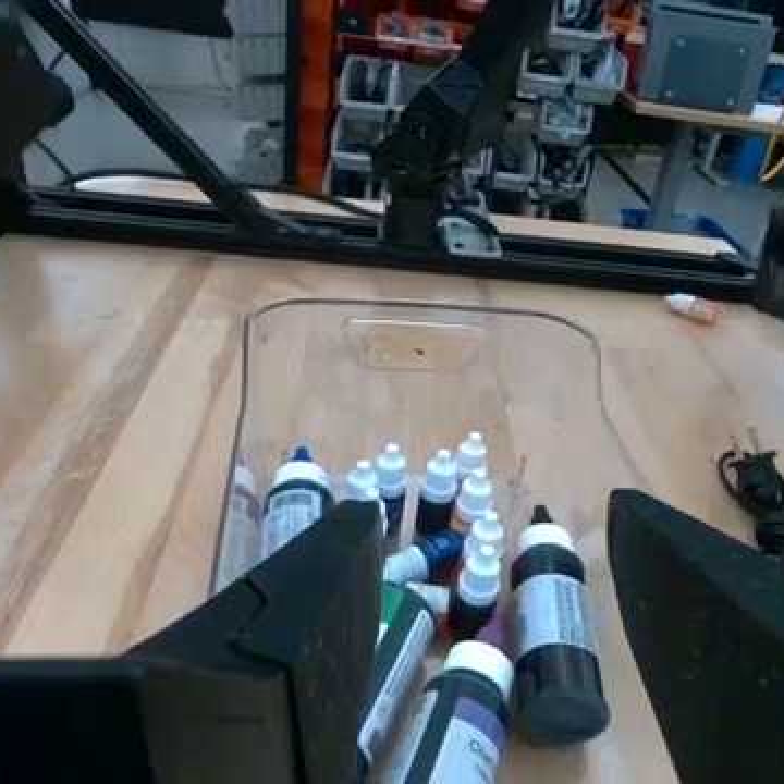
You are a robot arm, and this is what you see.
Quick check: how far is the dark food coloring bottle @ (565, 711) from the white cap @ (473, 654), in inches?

1.5

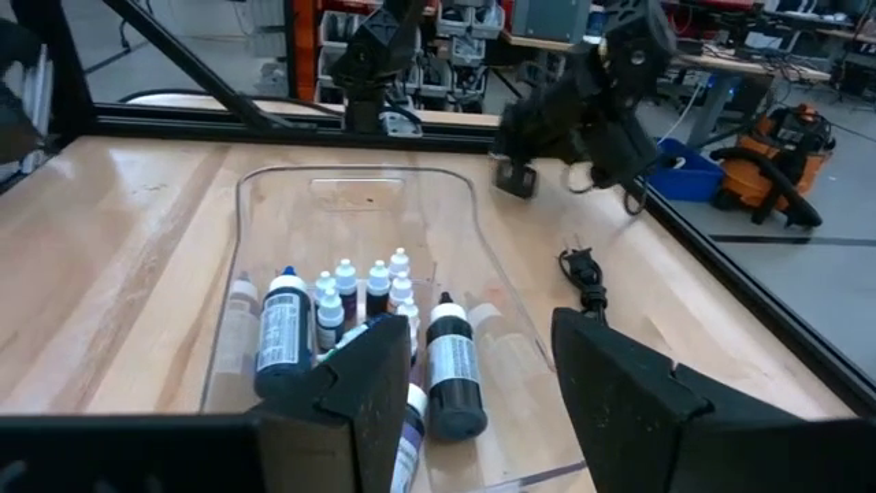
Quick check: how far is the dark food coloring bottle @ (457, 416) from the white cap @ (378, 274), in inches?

4.8

